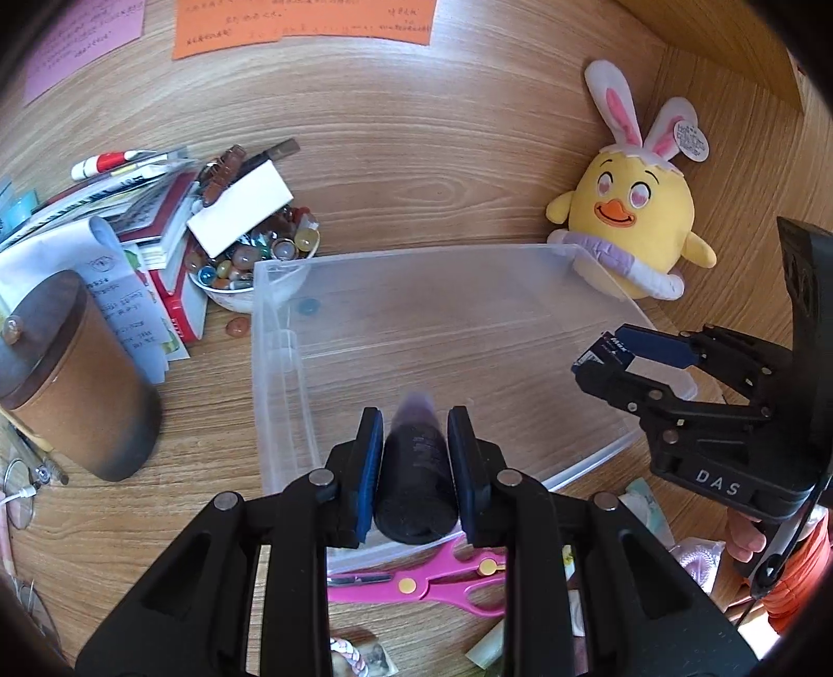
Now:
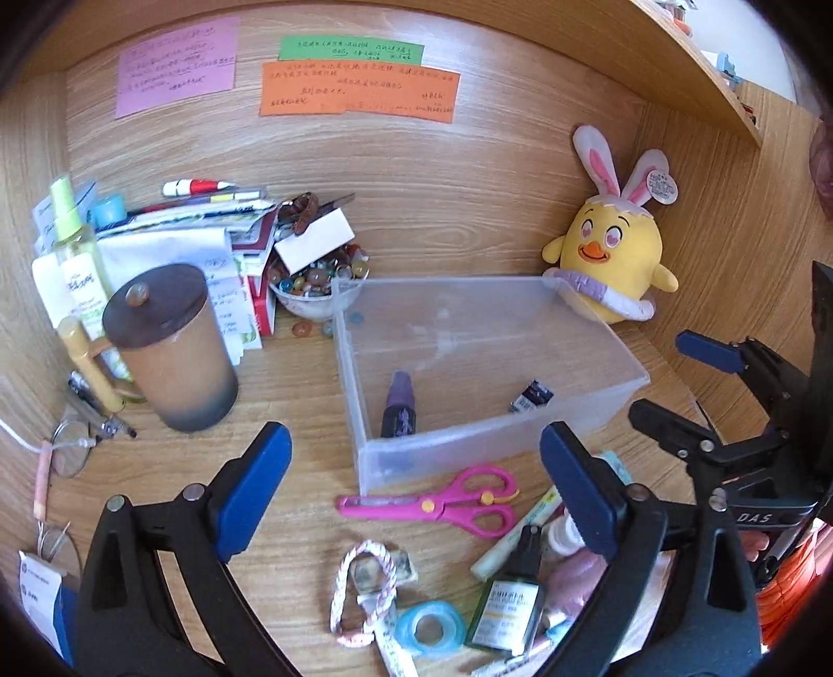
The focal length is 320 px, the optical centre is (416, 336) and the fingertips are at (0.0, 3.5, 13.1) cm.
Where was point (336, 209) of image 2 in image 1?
[264, 163]
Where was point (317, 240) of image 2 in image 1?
[242, 209]
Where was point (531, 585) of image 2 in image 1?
out of view
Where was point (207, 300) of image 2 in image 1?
[92, 318]
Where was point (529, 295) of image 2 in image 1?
[535, 267]
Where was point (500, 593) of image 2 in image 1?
out of view
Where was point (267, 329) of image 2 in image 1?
[190, 334]
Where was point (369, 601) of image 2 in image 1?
out of view
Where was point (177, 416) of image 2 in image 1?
[93, 466]
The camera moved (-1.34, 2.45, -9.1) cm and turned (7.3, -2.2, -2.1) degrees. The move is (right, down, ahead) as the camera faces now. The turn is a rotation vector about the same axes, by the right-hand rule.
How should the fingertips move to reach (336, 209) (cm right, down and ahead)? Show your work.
In image 1: (264, 163)
Lens distortion: too large to triangulate
Estimated depth ≈ 28.0 cm
Right of the camera ≈ -7.6 cm
Down from the camera ≈ -12.1 cm
Offset = (right, down, depth) − fingertips = (-7.6, -12.1, 28.0) − (0.0, 3.5, 13.1) = (-7.6, -15.6, 14.9) cm
Would closing now pinch that exact spot? no
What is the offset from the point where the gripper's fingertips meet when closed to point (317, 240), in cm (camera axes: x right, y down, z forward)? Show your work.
In image 1: (242, 209)
Lens distortion: too large to triangulate
Estimated depth ≈ 28.3 cm
Right of the camera ≈ -9.3 cm
Down from the camera ≈ -9.1 cm
Offset = (right, down, depth) − fingertips = (-9.3, -9.1, 28.3) − (0.0, 3.5, 13.1) = (-9.3, -12.6, 15.2) cm
Would closing now pinch that exact spot? no
